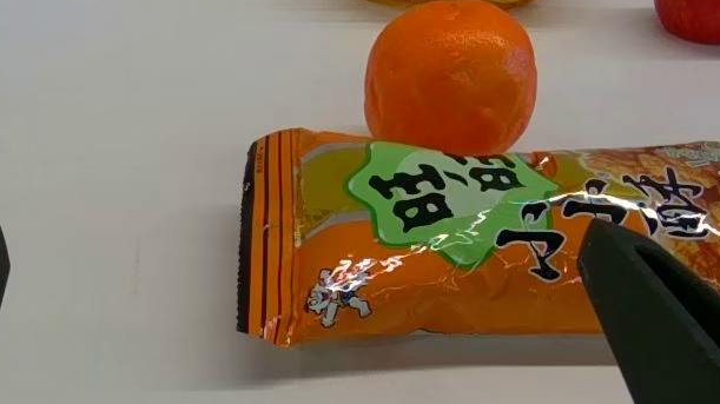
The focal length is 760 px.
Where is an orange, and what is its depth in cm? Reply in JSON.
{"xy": [453, 75], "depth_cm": 31.2}
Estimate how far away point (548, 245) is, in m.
0.254
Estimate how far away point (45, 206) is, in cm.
34.2
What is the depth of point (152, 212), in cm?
33.9
